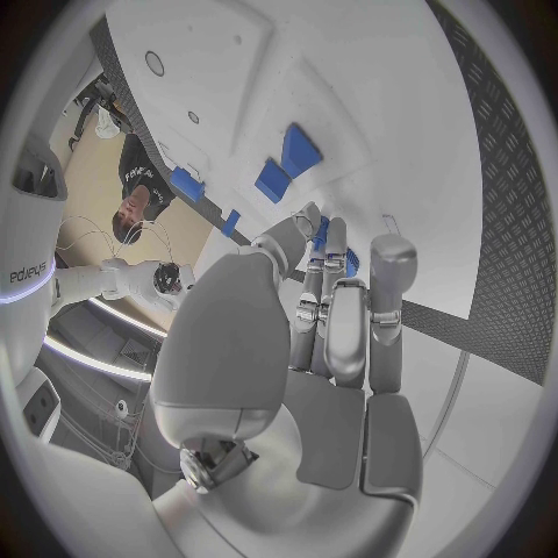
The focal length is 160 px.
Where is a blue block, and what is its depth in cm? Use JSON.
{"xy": [299, 154], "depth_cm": 7.1}
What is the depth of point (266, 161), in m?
0.10
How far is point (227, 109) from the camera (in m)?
0.08
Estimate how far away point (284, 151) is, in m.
0.07
